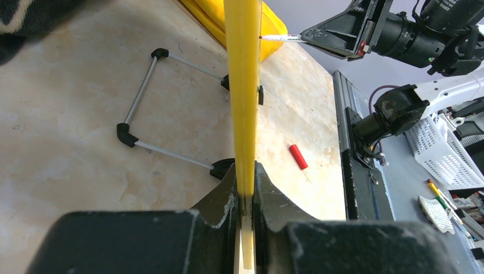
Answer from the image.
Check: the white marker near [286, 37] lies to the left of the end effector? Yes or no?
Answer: No.
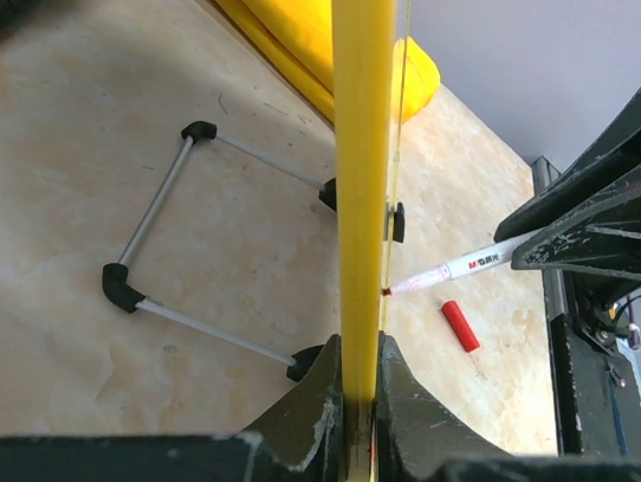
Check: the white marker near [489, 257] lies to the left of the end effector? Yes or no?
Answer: No.
